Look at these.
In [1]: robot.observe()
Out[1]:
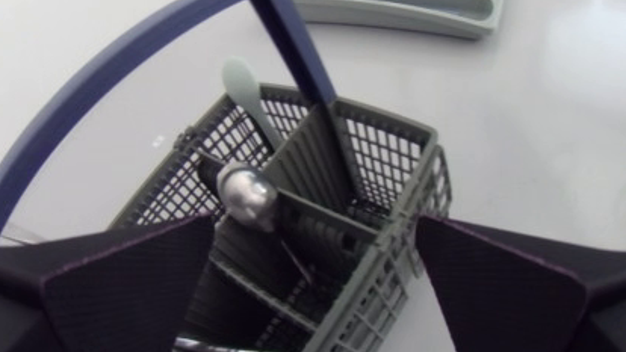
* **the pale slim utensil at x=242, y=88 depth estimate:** 222 mm
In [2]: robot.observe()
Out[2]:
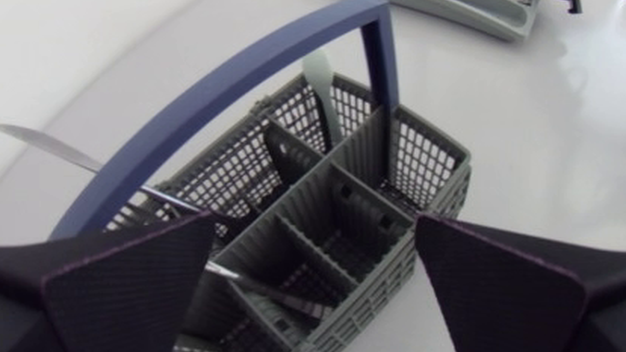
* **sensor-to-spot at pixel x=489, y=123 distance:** 352 mm
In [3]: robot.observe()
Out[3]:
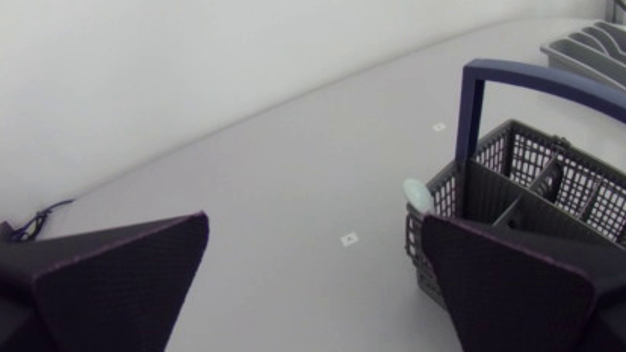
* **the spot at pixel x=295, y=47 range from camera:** 635 mm
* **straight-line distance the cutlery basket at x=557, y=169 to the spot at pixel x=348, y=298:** 235 mm
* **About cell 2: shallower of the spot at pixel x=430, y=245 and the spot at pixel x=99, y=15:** The spot at pixel x=430, y=245
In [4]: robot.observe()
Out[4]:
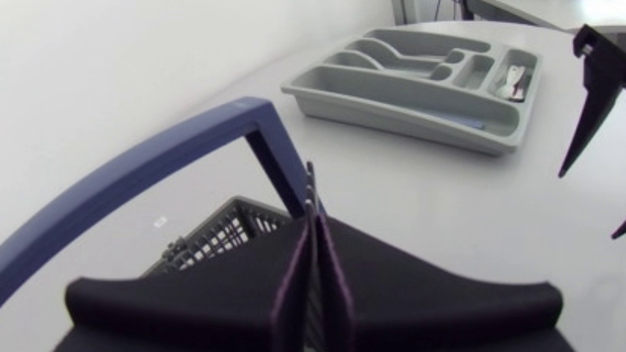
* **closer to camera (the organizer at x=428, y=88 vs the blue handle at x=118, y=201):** The blue handle
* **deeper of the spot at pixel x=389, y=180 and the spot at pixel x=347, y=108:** The spot at pixel x=347, y=108
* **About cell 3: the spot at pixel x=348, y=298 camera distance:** 330 mm
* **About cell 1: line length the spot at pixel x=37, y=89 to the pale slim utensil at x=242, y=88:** 520 mm
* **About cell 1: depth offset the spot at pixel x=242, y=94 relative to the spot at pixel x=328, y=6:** -214 mm
